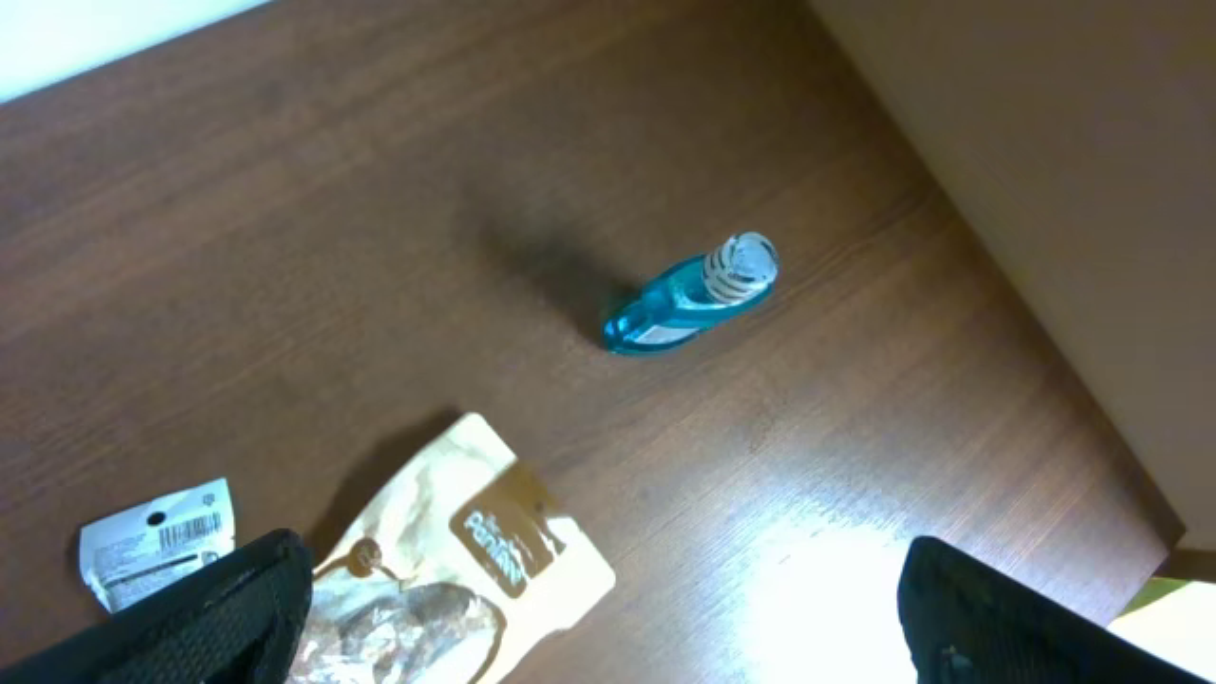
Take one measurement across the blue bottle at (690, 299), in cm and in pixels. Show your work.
Actual size ~ 4.3 cm
Endpoints: (673, 266), (706, 328)
Size in pixels = sqrt((706 - 673)**2 + (328 - 266)**2) = 70 px
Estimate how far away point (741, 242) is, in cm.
31.6
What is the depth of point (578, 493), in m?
0.45
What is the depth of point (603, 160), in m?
0.51
